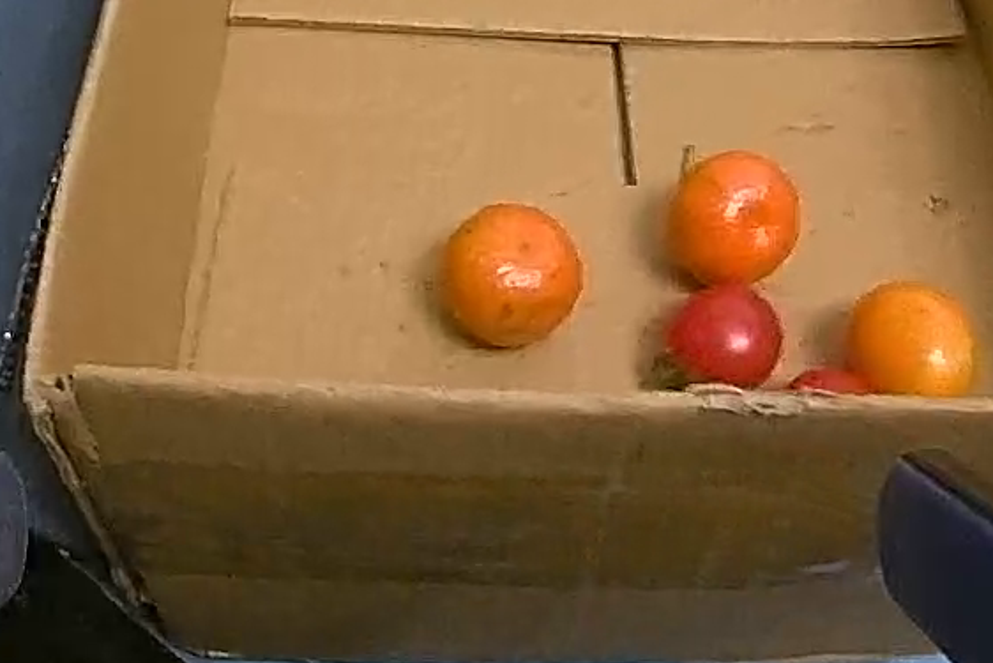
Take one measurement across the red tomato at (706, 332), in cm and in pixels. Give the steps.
True size ≈ 3.4 cm
Edge pixels: (664, 328), (783, 341)
Size in the image = √((783 − 664)² + (341 − 328)²) = 120 px
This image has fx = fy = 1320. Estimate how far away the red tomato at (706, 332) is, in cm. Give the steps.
Depth = focal length × true size ÷ size in the image = 1320 × 3.4 ÷ 120 = 37.4 cm
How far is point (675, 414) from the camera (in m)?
0.247
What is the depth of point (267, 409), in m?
0.248
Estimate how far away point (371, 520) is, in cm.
27.8
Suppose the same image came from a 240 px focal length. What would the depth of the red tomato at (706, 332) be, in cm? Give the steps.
Depth = focal length × true size ÷ size in the image = 240 × 3.4 ÷ 120 = 6.8 cm
